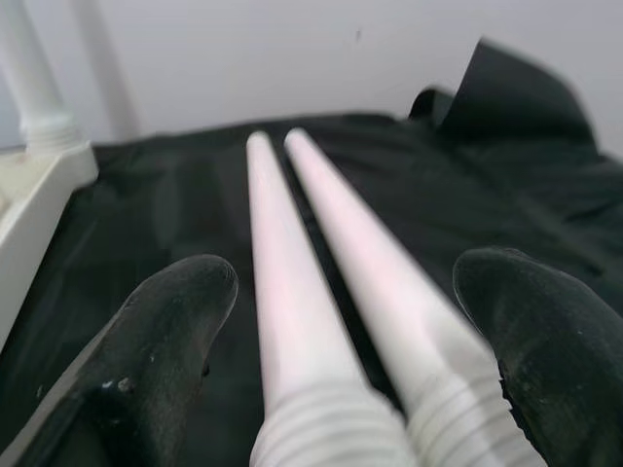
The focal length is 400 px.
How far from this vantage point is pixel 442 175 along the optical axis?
34.9 centimetres

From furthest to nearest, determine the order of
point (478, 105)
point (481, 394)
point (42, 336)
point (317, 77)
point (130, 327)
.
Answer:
point (317, 77)
point (478, 105)
point (42, 336)
point (481, 394)
point (130, 327)

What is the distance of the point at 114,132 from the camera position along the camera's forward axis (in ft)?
1.633

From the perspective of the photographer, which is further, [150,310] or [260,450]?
[260,450]

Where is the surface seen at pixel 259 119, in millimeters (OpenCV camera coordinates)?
(-65, -141, 508)

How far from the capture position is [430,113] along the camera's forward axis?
413mm

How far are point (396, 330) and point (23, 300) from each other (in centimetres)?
23.9

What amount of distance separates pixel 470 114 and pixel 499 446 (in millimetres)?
341

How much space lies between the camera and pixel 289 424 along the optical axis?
103 millimetres

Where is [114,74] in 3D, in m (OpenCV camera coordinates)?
(-0.236, -0.186, 0.475)

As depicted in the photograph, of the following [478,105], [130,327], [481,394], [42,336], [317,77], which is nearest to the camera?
[130,327]

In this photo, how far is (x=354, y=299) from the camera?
7.16 inches

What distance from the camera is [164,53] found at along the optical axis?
471mm

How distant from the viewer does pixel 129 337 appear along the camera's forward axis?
0.201ft

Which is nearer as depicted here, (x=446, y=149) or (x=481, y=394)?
(x=481, y=394)

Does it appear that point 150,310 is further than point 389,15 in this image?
No

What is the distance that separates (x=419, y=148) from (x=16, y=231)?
1.140ft

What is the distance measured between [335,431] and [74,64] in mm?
527

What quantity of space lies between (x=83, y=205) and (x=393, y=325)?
0.333 metres

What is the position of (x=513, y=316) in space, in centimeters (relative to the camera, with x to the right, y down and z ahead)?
(3.9, 1.7, 7.5)

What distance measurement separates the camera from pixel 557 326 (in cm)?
6.5

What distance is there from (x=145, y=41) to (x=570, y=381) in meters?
0.527

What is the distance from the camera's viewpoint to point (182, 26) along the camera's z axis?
0.461 m
